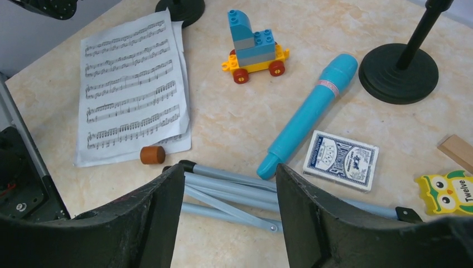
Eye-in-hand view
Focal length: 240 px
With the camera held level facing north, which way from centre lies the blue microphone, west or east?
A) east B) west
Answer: A
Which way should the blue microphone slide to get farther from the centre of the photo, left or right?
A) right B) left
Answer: A
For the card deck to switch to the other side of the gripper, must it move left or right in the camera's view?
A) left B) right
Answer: A
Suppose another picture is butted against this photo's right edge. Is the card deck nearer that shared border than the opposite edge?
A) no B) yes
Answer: B
